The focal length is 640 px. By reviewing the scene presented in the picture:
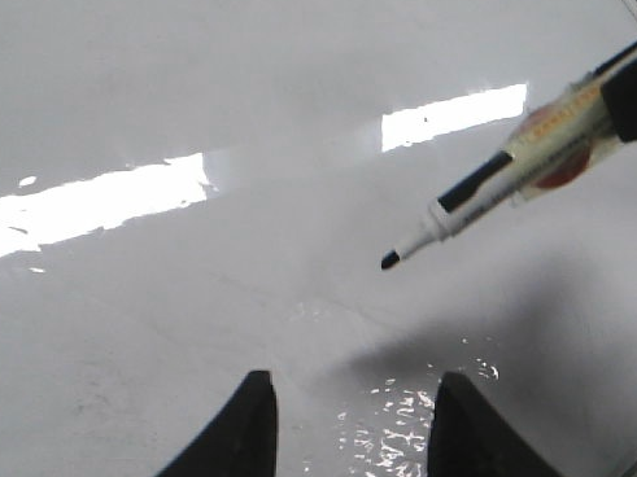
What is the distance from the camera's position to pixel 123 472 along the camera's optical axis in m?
0.194

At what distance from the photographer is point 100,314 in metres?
0.212

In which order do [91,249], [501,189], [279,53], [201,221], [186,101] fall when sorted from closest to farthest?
1. [501,189]
2. [91,249]
3. [201,221]
4. [186,101]
5. [279,53]

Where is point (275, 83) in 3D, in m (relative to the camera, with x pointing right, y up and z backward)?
(-0.020, 0.071, -0.296)

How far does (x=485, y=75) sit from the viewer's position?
0.388m

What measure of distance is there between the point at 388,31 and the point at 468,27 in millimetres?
76

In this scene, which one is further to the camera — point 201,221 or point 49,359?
point 201,221

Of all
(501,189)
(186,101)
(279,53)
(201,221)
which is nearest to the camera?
(501,189)

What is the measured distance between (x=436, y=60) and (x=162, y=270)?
0.220 m

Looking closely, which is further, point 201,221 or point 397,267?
point 397,267

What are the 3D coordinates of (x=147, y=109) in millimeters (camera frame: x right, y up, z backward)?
(-67, 51, -257)

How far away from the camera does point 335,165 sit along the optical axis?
11.35 inches

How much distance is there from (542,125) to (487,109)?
19.2cm

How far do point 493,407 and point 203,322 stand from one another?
0.477 feet

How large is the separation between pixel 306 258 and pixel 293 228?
1.4 cm

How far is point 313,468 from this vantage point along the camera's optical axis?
0.220m

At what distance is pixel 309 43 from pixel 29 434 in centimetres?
21.8

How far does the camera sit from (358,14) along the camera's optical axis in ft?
1.162

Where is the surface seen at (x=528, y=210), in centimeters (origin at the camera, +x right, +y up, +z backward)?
(11.4, 1.5, -34.2)

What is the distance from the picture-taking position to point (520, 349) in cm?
29.0

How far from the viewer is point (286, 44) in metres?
0.313

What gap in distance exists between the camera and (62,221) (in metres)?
0.221

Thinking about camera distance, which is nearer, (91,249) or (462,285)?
(91,249)
